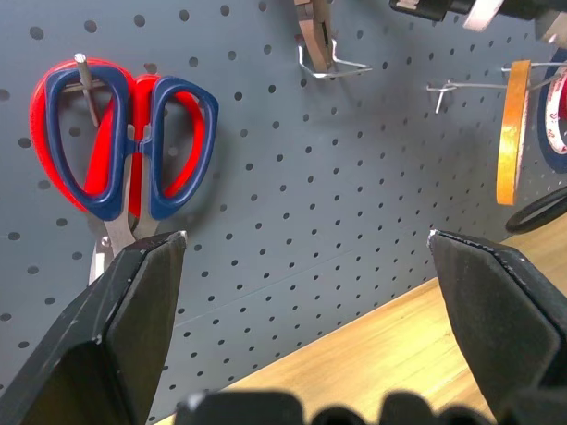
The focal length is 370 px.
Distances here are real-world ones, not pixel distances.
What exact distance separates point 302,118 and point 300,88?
21 mm

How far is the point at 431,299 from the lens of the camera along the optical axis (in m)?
0.398

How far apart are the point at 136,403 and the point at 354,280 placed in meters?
0.311

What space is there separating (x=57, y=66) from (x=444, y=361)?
1.202 feet

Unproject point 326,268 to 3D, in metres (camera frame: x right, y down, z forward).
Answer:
(0.040, 0.052, 0.337)

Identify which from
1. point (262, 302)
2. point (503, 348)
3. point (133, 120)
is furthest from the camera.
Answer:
point (262, 302)

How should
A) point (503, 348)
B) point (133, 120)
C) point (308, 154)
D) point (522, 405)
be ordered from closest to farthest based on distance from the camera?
point (522, 405) → point (503, 348) → point (133, 120) → point (308, 154)

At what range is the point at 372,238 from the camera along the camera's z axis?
0.350 m

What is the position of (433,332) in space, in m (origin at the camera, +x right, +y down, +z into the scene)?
(0.148, 0.119, 0.362)

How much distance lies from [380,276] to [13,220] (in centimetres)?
31.5

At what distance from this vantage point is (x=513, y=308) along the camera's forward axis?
0.072 meters

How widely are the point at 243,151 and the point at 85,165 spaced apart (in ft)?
0.319

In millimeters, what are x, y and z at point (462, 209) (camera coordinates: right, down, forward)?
(198, -4, 403)

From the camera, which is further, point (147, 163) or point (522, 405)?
point (147, 163)

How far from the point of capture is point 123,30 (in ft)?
0.611

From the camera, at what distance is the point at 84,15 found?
176 millimetres

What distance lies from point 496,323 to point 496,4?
0.517ft

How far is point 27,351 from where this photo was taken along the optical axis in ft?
0.770

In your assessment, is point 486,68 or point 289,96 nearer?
point 289,96

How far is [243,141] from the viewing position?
0.805 feet

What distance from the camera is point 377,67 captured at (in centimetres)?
27.3

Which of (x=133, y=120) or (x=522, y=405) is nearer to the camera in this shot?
(x=522, y=405)

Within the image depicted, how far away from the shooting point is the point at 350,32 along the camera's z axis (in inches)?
9.84
